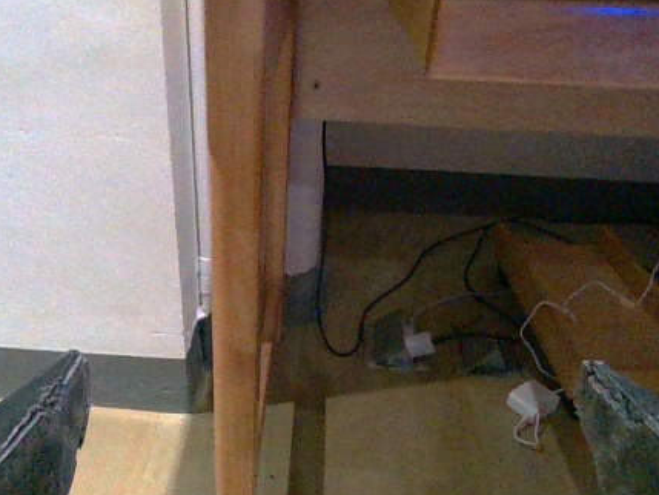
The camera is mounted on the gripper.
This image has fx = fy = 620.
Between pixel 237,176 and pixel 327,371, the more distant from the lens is pixel 327,371.
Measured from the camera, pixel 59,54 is 25 inches away.
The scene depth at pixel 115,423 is 37 inches.
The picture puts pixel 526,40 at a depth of 14 inches.
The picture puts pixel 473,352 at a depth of 46 inches.
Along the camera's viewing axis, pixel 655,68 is 14 inches out.
